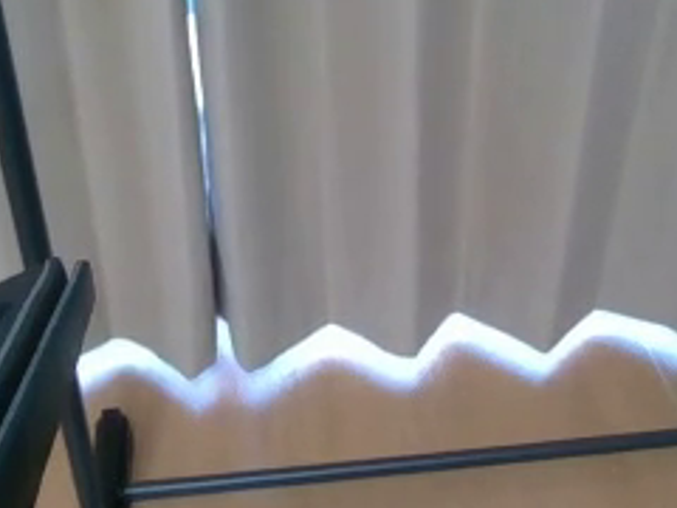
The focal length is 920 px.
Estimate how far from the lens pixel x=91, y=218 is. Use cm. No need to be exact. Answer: 101
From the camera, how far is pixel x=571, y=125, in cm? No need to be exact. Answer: 92
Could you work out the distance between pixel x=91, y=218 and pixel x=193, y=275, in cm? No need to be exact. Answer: 13
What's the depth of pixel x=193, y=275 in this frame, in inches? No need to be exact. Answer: 40
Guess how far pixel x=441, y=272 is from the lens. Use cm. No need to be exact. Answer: 106
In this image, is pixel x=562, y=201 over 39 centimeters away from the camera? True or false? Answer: True.
